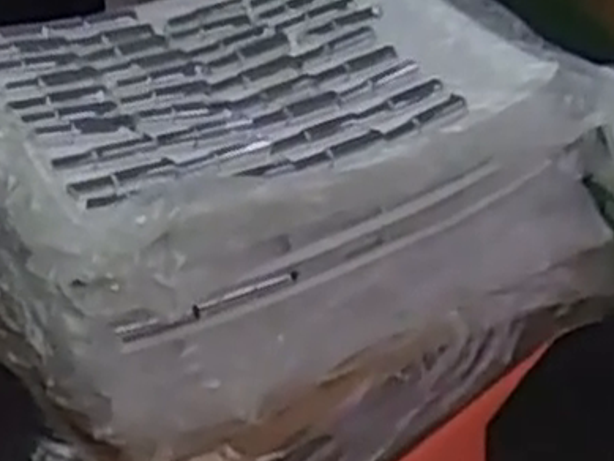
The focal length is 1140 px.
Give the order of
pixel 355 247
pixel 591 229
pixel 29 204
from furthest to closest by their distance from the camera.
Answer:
pixel 591 229 > pixel 355 247 > pixel 29 204

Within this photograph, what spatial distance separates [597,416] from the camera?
2.419 ft

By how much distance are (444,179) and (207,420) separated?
245 millimetres

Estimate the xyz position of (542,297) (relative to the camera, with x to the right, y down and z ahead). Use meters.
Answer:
(0.186, 0.052, 0.921)

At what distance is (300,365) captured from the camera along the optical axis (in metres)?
0.847

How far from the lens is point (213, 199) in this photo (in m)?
0.727

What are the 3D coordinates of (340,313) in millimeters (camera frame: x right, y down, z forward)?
(24, 62, 863)

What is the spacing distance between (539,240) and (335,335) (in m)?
0.219

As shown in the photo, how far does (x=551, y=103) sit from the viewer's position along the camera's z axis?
882 millimetres

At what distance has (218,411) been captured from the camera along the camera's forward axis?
2.618 feet

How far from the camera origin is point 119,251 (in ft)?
2.231

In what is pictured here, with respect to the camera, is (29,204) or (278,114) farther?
(278,114)

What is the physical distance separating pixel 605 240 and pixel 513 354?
6.22 inches

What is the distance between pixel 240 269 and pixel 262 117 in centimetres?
13.4

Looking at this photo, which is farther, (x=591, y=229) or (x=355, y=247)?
(x=591, y=229)

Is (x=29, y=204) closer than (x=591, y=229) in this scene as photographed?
Yes

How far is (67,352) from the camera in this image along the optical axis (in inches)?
29.40

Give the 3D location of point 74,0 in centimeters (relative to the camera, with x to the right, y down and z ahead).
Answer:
(-23.2, -23.0, 111.3)

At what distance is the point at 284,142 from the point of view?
0.840m

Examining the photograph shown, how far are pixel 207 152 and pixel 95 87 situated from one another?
4.77 inches

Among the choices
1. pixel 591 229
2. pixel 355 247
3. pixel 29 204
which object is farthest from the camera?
pixel 591 229

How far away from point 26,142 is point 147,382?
183 mm

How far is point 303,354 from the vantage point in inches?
33.43
